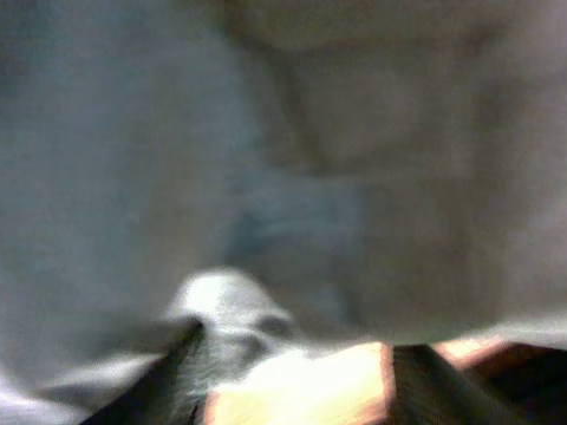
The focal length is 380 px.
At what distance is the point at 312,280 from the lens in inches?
3.23

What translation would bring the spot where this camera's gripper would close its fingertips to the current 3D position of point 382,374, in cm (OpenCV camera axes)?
(2.6, 1.4, 1.8)

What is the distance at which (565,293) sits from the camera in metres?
0.088

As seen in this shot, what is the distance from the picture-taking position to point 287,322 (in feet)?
0.292

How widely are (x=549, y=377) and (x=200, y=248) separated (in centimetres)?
11.6

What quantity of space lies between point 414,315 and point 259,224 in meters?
0.044

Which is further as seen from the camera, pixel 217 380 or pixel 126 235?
pixel 217 380

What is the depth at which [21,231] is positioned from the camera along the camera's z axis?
71 mm

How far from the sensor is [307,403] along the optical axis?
0.123 meters

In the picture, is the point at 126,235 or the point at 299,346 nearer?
the point at 126,235

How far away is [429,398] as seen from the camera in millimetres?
61

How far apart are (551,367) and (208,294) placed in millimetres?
106

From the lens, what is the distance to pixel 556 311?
9.0 centimetres

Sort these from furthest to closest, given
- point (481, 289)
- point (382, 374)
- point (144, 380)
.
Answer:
point (382, 374)
point (481, 289)
point (144, 380)

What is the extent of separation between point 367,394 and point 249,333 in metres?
0.053

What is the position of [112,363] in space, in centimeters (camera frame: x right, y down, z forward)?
(-4.0, 3.5, 9.1)

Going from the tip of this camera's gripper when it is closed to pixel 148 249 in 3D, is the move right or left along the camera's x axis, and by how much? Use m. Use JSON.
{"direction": "left", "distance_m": 0.030}

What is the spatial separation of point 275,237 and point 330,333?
0.099ft

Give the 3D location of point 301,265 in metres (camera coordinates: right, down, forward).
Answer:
(0.004, 0.011, 0.080)

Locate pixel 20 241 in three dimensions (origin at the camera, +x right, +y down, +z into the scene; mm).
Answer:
(-48, 5, 72)

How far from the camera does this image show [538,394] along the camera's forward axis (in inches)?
4.71

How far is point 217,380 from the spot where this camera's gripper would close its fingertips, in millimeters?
23

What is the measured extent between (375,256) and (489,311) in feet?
0.112

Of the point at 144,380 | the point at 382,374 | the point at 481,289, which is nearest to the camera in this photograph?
the point at 144,380

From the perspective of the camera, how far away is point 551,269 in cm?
8.5

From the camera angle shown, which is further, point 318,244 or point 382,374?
point 382,374
